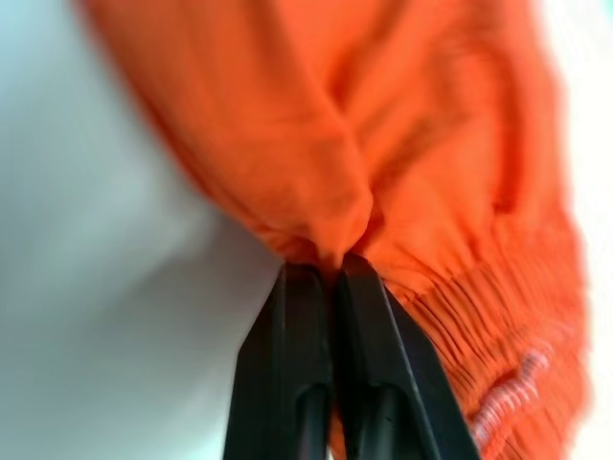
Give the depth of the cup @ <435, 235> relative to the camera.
I can't tell, because I don't see any cup.

How much distance separates the camera from the cloth @ <382, 144>?
around 9.7 cm

